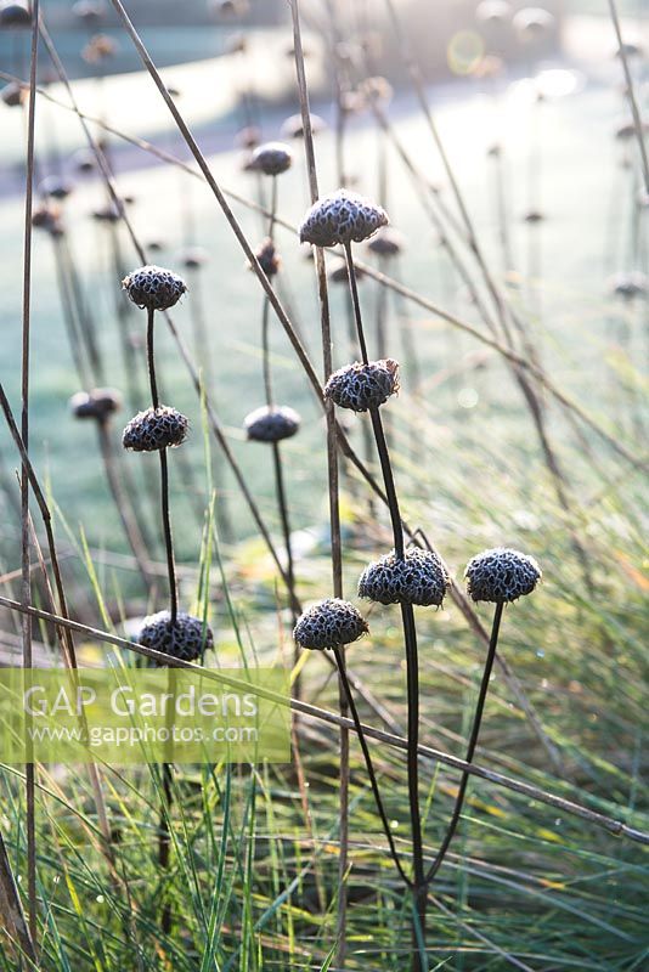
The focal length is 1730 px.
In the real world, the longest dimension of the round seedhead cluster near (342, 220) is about four centimetres.
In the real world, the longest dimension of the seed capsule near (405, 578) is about four centimetres.
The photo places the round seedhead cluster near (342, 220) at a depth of seventy-three centimetres.
